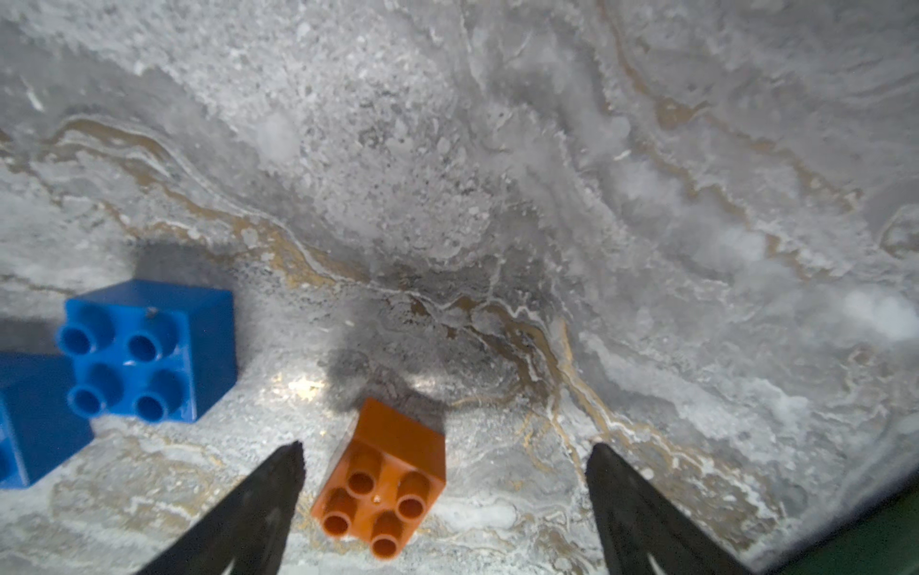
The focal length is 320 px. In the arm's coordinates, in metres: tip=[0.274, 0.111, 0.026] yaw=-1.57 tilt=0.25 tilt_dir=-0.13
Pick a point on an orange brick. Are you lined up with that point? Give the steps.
Orange brick: pixel (387, 480)
Going straight down, the gripper lands at: (446, 422)
Offset right in the image ≈ -0.018 m
Offset up in the image ≈ -0.005 m
Image right, in the arm's axes = (cos(yaw), sin(yaw)) = (cos(-1.57), sin(-1.57)) = (0.001, -1.000)
Image up, in the arm's axes = (-sin(yaw), cos(yaw)) = (1.000, 0.001)
Move = offset right × image right + offset up × image up = -0.018 × (0.001, -1.000) + (-0.005) × (1.000, 0.001) = (-0.005, 0.018) m
Target = tip + move = (0.274, 0.111) + (-0.005, 0.018) = (0.269, 0.129) m
Length of the move = √((-0.005)² + 0.018²) = 0.019 m
Lined up (within 0.02 m)? 0.019 < 0.02, so yes
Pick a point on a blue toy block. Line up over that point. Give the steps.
Blue toy block: pixel (148, 340)
Going straight down, the gripper lands at: (446, 422)
Offset right in the image ≈ -0.080 m
Offset up in the image ≈ 0.037 m
Image right, in the arm's axes = (cos(yaw), sin(yaw)) = (cos(-1.57), sin(-1.57)) = (0.001, -1.000)
Image up, in the arm's axes = (-sin(yaw), cos(yaw)) = (1.000, 0.001)
Move = offset right × image right + offset up × image up = -0.080 × (0.001, -1.000) + 0.037 × (1.000, 0.001) = (0.037, 0.080) m
Target = tip + move = (0.274, 0.111) + (0.037, 0.080) = (0.311, 0.191) m
Length of the move = √(0.037² + 0.080²) = 0.088 m
Lined up before moving (within 0.02 m)? 0.088 ≥ 0.02, so no
